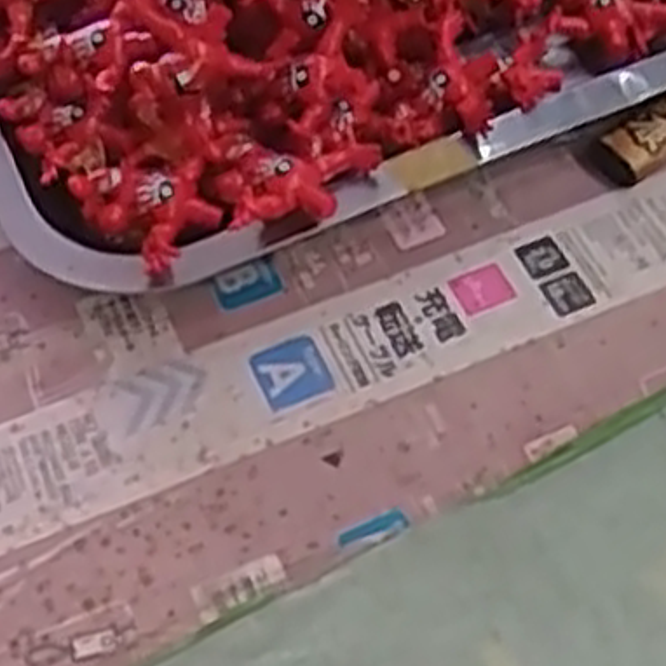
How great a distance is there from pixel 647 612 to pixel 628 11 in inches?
7.65

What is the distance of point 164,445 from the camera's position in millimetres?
349

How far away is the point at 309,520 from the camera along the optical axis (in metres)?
0.338

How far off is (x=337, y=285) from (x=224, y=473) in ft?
0.225

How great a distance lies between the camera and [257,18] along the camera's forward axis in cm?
38.6

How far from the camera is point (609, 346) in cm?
36.6

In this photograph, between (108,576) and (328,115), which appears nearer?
(108,576)

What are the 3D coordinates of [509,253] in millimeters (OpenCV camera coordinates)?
(53, -24, 384)

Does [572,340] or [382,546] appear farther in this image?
[572,340]

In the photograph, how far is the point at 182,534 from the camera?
0.335m

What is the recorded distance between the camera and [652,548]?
0.330 metres

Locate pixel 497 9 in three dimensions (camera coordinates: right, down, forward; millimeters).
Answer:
(55, -108, 417)

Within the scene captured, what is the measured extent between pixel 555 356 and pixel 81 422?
13.4 cm

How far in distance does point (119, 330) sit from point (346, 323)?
66mm

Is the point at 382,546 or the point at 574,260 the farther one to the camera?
the point at 574,260

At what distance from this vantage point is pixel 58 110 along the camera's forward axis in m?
0.371

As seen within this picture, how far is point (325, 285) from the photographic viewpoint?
14.87 inches

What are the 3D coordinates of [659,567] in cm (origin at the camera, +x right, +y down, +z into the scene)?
(8.2, 5.8, 32.7)

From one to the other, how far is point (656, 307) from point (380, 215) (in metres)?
0.085

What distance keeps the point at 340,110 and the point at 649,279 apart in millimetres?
104

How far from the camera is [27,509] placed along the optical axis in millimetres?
339
